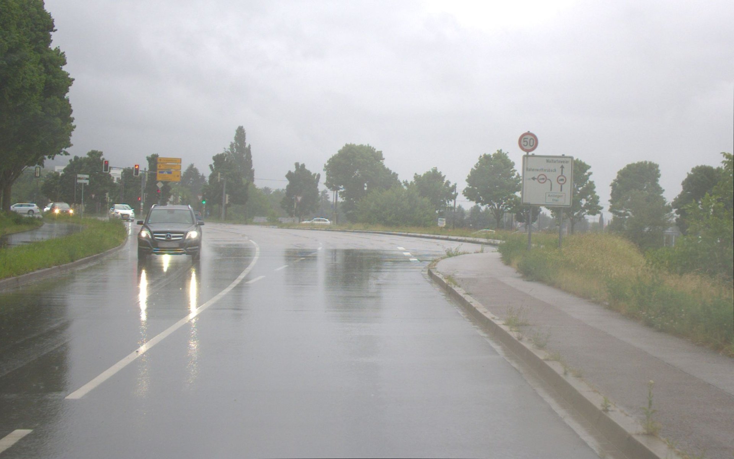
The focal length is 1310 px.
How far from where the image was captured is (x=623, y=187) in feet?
127

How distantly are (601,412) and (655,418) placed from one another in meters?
1.16

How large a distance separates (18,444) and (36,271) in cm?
1885

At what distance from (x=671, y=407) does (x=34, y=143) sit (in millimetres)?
63369

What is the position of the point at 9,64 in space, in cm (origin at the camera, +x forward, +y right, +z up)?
(4073, -1104, 494)

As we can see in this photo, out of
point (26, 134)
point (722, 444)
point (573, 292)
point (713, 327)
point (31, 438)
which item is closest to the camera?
point (722, 444)

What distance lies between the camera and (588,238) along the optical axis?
38849mm

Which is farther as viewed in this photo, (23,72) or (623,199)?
(23,72)

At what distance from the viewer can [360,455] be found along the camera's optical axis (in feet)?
27.2

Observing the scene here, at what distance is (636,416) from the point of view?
9252mm

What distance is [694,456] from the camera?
747cm

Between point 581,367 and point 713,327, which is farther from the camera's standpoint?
point 713,327

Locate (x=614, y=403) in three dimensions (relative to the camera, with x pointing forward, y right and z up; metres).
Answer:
(9.93, 1.89, -1.34)

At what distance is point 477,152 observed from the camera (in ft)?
129

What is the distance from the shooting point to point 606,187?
38.7 meters

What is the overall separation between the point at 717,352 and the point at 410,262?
25992mm

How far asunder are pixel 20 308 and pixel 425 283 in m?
15.9

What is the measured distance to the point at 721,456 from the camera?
25.4 ft

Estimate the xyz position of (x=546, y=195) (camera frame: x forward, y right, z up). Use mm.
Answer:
(39069, 5427, 871)

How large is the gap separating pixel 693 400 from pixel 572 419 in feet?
3.29

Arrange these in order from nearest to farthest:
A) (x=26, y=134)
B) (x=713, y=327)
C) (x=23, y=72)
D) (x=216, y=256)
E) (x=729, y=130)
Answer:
1. (x=713, y=327)
2. (x=729, y=130)
3. (x=216, y=256)
4. (x=23, y=72)
5. (x=26, y=134)

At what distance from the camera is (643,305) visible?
18.1 meters

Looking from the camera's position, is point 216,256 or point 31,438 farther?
point 216,256
